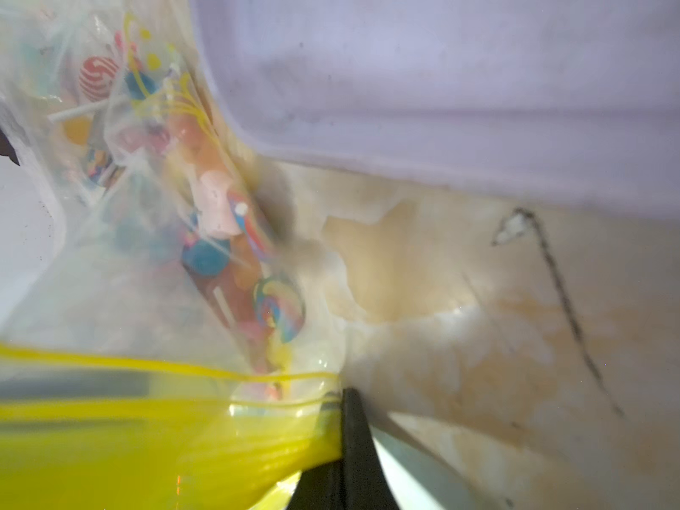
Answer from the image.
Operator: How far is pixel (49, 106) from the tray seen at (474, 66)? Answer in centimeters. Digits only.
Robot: 21.8
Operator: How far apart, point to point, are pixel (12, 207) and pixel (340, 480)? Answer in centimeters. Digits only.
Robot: 62.9
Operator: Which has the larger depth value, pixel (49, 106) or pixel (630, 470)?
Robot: pixel (49, 106)
